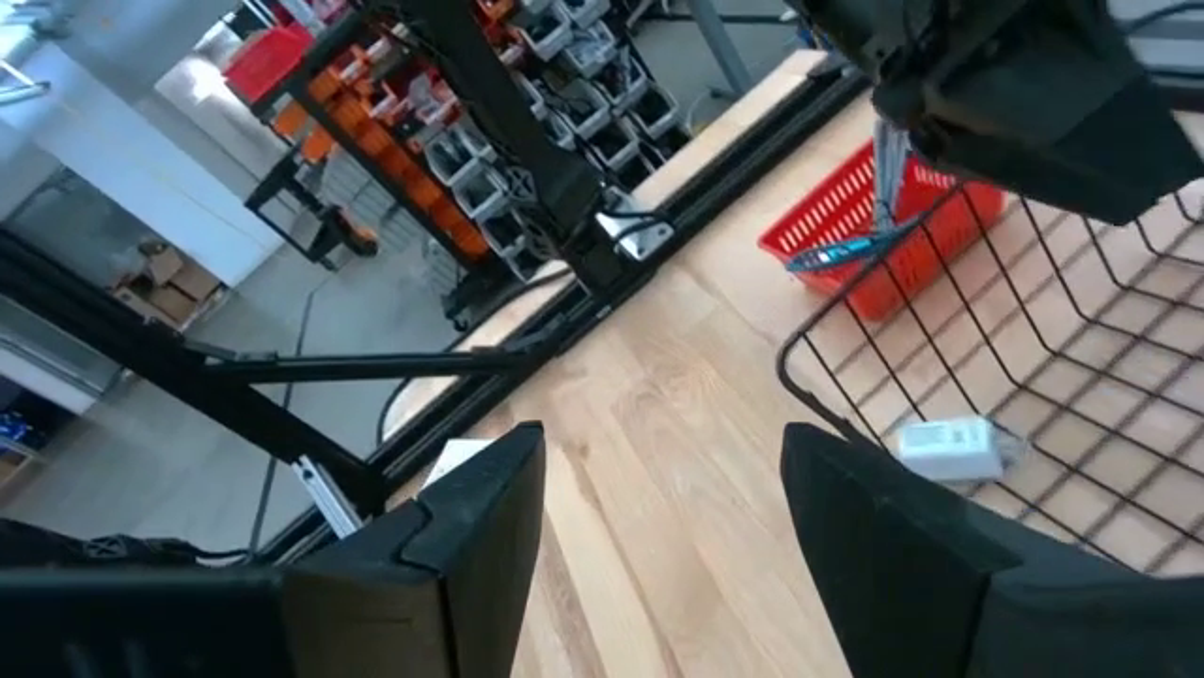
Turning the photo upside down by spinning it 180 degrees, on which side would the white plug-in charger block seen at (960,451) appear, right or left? left
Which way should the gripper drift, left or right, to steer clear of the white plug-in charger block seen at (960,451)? left
